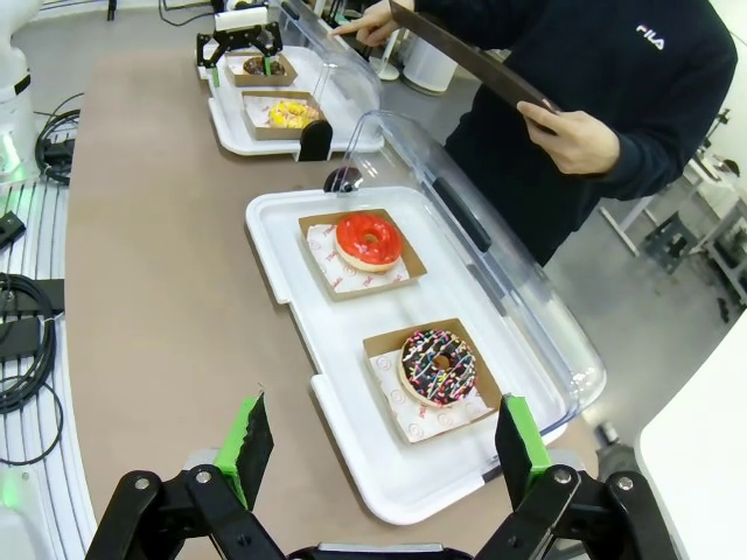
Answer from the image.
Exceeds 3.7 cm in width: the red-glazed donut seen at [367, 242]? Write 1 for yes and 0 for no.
1
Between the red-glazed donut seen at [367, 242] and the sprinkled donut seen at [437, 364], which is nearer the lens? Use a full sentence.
Comparing how far the sprinkled donut seen at [437, 364] and the red-glazed donut seen at [367, 242] are from the camera, the nearer is the sprinkled donut.
